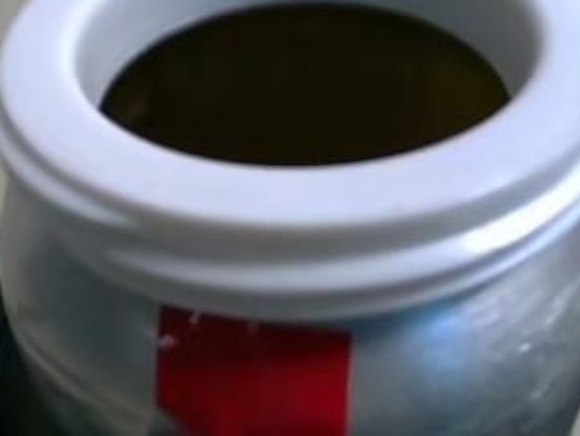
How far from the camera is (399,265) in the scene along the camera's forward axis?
6.4 cm

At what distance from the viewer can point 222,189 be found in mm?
64

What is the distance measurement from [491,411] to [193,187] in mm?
36

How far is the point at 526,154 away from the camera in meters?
0.064

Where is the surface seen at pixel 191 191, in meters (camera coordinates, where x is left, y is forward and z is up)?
(0.008, 0.064, 0.002)

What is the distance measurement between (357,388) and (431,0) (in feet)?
0.146

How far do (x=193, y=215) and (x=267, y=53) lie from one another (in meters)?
0.033

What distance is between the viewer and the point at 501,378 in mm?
73

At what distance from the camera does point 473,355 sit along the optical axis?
0.230 ft

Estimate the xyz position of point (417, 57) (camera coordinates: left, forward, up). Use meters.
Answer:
(-0.015, 0.088, 0.019)

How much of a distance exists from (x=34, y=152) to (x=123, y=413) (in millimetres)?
26

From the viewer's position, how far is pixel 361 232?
0.063 meters

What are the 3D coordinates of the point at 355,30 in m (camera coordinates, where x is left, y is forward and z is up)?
(-0.008, 0.088, 0.022)

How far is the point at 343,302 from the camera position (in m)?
0.065

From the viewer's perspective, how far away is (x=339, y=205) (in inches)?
2.50

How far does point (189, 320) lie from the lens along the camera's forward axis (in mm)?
68
